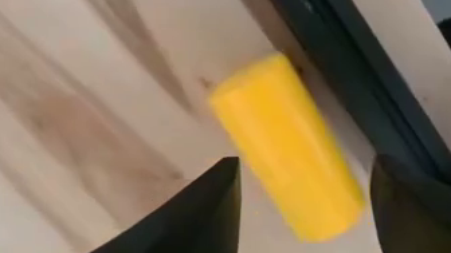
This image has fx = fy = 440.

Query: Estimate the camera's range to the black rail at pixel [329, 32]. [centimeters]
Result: 15.0
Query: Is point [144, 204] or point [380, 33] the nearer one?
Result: point [380, 33]
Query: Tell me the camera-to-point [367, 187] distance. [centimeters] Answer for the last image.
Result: 17.6
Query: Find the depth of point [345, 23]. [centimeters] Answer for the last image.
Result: 14.8
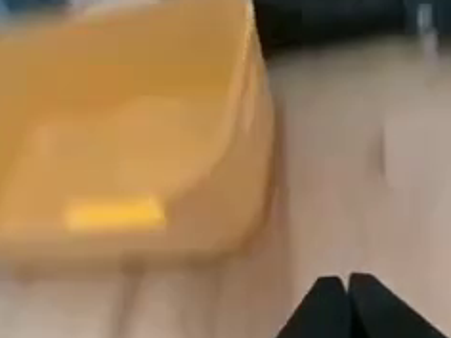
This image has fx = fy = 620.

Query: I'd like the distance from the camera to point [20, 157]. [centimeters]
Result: 42.8
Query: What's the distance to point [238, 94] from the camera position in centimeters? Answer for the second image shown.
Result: 29.9
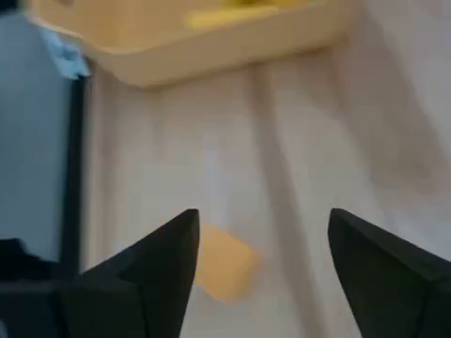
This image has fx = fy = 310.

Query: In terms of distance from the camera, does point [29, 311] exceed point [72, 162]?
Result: No.
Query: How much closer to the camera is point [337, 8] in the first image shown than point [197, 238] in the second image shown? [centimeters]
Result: 17.0
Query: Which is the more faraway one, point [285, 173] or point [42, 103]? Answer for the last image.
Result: point [42, 103]
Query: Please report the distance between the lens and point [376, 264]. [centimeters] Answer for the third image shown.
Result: 7.4
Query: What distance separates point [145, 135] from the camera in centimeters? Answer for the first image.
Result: 16.8
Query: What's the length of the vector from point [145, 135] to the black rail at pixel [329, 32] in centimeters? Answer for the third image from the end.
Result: 7.8
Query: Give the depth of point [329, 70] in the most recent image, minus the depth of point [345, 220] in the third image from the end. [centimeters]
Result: 4.9
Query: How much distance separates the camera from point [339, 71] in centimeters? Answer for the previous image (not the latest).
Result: 38.5
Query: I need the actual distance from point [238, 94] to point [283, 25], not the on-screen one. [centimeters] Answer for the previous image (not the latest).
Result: 11.9
